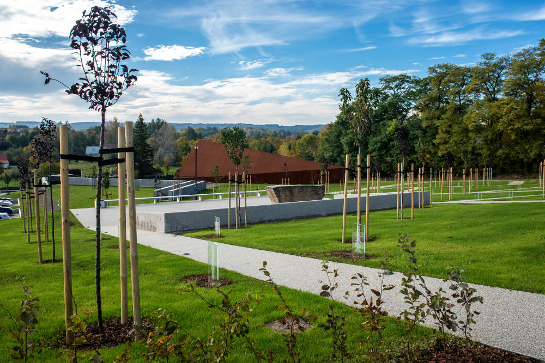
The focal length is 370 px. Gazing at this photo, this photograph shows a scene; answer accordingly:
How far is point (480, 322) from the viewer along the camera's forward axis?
4191 millimetres

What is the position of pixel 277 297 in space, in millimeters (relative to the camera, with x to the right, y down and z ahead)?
(64, 1608, 5168)

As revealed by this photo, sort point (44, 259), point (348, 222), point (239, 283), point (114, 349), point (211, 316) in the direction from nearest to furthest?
1. point (114, 349)
2. point (211, 316)
3. point (239, 283)
4. point (44, 259)
5. point (348, 222)

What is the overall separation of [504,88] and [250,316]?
46114 millimetres

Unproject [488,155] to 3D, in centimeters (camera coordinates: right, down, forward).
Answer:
(2455, -292, 4269)

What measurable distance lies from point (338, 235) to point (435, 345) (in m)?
6.58

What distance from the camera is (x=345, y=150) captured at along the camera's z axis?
48.6 meters

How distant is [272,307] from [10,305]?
3.42 metres

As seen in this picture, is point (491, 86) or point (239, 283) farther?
point (491, 86)

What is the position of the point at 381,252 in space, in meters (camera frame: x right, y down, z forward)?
(2.24, 1.47, 7.74)

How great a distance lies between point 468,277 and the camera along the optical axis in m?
5.81

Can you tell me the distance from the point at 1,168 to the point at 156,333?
219ft

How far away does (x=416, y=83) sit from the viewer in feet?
166

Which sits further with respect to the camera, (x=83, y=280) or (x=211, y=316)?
(x=83, y=280)

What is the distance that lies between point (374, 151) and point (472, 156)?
41.4ft

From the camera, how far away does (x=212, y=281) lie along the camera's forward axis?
5.91 metres

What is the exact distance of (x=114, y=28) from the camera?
3977 mm

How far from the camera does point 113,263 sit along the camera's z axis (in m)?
7.36

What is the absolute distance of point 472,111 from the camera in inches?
1673

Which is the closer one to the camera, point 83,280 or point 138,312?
point 138,312

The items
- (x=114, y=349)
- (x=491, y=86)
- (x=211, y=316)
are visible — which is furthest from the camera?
(x=491, y=86)

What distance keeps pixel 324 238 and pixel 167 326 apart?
752 centimetres

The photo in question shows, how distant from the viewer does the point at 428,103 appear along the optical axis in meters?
48.0
